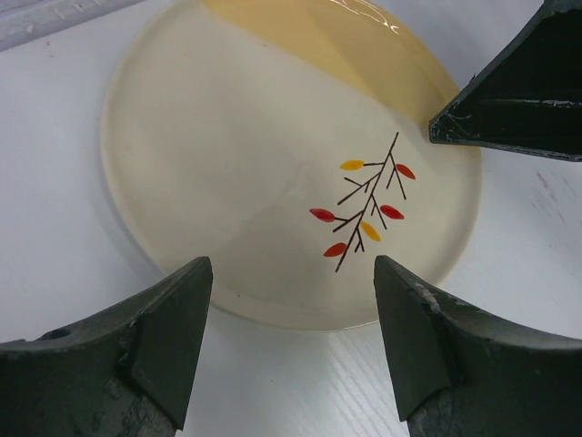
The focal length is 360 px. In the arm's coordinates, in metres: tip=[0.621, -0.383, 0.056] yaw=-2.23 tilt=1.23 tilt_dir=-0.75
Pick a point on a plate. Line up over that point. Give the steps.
Plate: at (267, 150)
Going straight down, the gripper lands at: (273, 278)
Error right in the image ~ -0.003 m
Error up in the image ~ 0.065 m
Image right, in the arm's axes = (cos(yaw), sin(yaw)) = (cos(-2.23), sin(-2.23)) = (-0.612, -0.790)
Image up, in the arm's axes = (-sin(yaw), cos(yaw)) = (0.790, -0.612)
Move = error right * image right + error up * image up = -0.003 * (-0.612, -0.790) + 0.065 * (0.790, -0.612) = (0.053, -0.037) m
Goal = tip + move = (0.621, -0.383) + (0.053, -0.037) = (0.674, -0.420) m
Length of the move = sqrt(0.053**2 + (-0.037)**2) = 0.065 m
Lined up already (within 0.02 m)? 0.065 >= 0.02, so no
